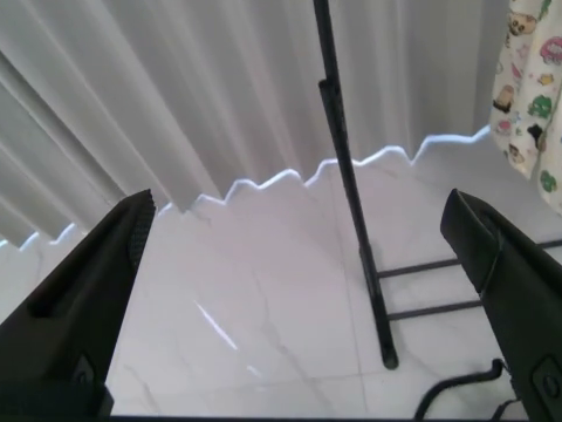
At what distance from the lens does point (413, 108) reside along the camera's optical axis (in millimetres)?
1355

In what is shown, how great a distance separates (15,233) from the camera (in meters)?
1.735

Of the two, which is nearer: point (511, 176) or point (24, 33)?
point (24, 33)

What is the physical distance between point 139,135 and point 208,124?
25.2 cm

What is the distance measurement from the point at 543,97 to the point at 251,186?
3.577 feet

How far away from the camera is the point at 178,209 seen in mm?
1596

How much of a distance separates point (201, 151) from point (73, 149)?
1.564ft

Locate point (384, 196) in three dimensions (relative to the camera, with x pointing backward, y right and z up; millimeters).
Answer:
(-1392, 378, 52)

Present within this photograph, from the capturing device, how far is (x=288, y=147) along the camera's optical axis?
147.1 cm

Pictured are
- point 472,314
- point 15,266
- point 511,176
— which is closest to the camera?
point 472,314

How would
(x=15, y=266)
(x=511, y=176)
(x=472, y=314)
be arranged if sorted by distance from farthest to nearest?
(x=15, y=266)
(x=511, y=176)
(x=472, y=314)

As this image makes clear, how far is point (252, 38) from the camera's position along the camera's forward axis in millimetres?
1159

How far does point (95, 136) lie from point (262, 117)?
1.990 ft

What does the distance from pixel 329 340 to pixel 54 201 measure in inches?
47.15

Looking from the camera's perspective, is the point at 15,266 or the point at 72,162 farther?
the point at 15,266

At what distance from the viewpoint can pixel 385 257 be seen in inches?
48.31

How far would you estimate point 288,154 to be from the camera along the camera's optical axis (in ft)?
4.930

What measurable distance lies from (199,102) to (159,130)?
18.4 centimetres

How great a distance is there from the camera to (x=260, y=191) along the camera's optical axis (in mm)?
1570

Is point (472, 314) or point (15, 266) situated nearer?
point (472, 314)

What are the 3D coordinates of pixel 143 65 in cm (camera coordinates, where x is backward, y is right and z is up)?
(-115.3, -42.5, 45.2)

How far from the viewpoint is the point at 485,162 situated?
1365 mm

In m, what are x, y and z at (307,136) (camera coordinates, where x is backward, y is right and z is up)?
(-1.446, 0.101, 0.282)
